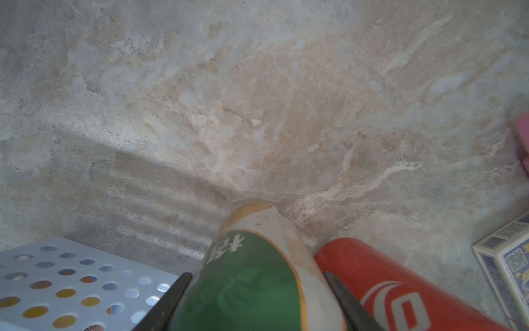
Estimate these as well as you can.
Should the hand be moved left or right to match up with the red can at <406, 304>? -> right
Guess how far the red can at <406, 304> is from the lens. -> 0.083 metres
